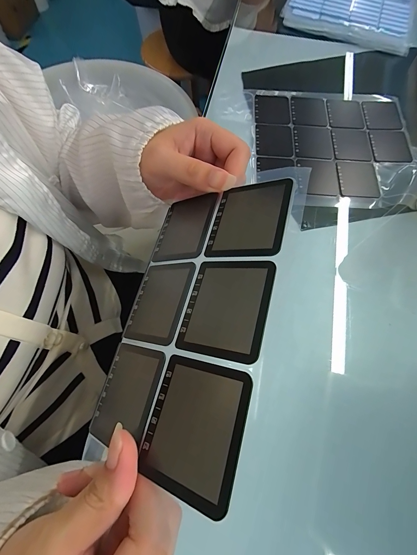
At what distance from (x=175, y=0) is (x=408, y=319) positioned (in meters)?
0.935

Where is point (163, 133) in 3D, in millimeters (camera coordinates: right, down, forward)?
(-35, -112, 204)

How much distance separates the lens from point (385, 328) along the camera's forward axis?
42.1 centimetres

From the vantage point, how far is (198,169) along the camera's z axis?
7.47 inches

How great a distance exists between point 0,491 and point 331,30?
707mm

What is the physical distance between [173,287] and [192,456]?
0.205m

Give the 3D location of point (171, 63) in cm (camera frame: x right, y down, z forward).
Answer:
(-16.4, -96.3, 118.0)

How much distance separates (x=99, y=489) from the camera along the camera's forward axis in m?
0.118

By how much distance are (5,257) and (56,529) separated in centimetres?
20.2

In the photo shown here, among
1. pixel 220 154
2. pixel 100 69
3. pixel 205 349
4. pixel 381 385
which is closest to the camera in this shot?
pixel 205 349

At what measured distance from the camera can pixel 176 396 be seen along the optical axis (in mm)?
134

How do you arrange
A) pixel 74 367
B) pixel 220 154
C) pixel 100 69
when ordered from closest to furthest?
1. pixel 220 154
2. pixel 74 367
3. pixel 100 69

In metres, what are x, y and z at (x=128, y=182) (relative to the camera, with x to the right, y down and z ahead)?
(-0.067, -0.079, 0.218)

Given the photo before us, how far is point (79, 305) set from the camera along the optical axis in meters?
0.351

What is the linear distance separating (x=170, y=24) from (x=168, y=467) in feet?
3.494

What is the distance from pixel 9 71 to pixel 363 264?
1.728 ft

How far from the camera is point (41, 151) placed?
276 mm

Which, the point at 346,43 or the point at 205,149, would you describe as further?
the point at 346,43

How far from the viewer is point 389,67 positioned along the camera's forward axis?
1.498 ft

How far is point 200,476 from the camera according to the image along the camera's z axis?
0.365ft

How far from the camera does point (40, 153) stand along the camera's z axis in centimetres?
27.5

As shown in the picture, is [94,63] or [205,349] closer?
[205,349]

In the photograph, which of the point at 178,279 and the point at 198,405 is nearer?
the point at 198,405
